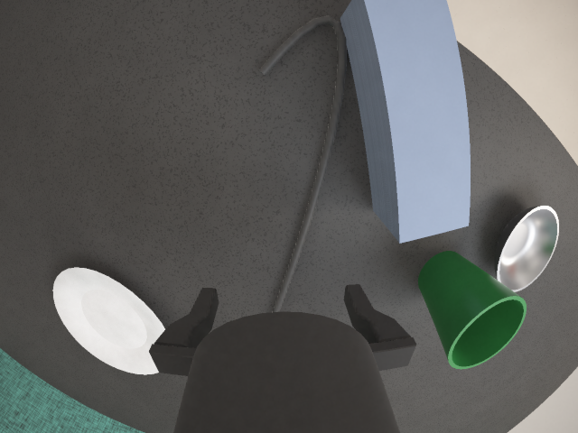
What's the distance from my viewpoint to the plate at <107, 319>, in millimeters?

239 millimeters

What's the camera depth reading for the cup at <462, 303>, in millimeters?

153 millimeters

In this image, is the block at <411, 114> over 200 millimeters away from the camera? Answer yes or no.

no

